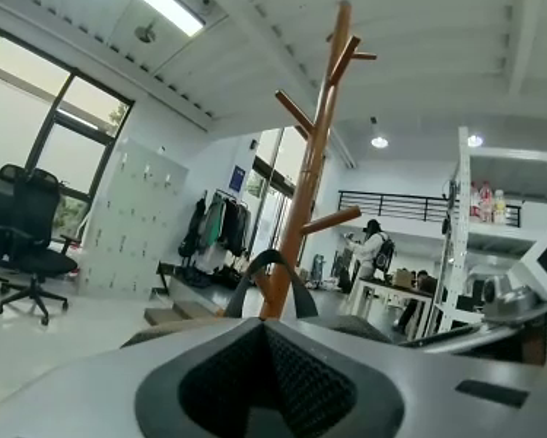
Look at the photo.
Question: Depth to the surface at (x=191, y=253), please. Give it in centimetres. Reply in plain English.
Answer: Along the camera's viewing axis, the surface at (x=191, y=253) is 318 centimetres out.

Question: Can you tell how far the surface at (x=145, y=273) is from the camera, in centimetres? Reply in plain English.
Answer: Looking through the camera, the surface at (x=145, y=273) is about 252 centimetres away.

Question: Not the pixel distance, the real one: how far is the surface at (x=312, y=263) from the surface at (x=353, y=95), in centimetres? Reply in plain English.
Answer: The 3D distance between the surface at (x=312, y=263) and the surface at (x=353, y=95) comes to 496 centimetres.

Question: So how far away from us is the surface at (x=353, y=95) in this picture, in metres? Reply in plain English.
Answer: The surface at (x=353, y=95) sits 2.11 metres from the camera.

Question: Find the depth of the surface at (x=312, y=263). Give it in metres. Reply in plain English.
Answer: From the lens, the surface at (x=312, y=263) is about 6.32 metres away.

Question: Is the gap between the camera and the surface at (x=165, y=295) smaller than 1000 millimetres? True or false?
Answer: False.

